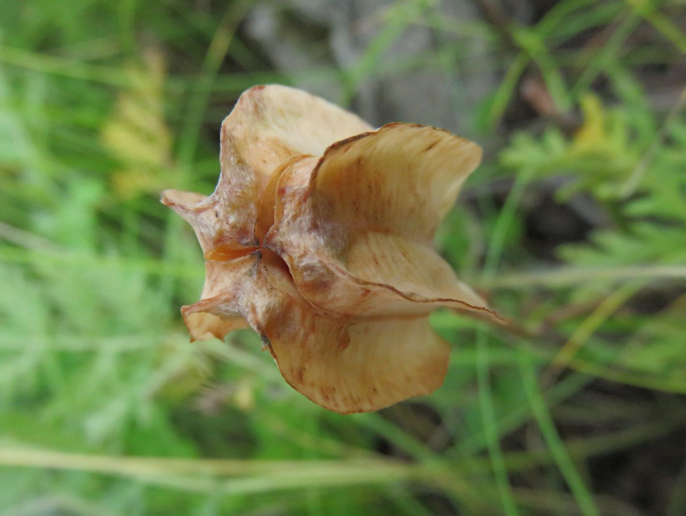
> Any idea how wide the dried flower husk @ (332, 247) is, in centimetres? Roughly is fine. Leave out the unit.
2
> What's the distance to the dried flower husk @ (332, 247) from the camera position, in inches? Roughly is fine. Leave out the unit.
2
